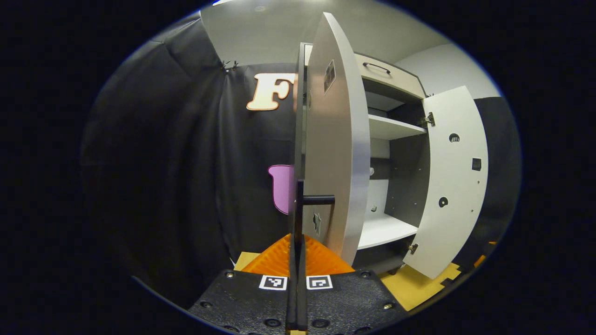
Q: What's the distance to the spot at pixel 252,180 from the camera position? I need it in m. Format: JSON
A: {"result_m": 0.598}
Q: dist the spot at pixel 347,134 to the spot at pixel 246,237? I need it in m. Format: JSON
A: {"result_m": 0.714}
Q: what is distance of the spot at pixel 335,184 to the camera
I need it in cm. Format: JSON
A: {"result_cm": 12.2}
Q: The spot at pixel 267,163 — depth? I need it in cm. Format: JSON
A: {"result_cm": 59.5}
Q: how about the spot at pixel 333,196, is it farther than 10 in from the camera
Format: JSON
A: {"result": false}
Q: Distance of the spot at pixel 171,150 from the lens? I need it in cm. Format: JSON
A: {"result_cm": 39.9}
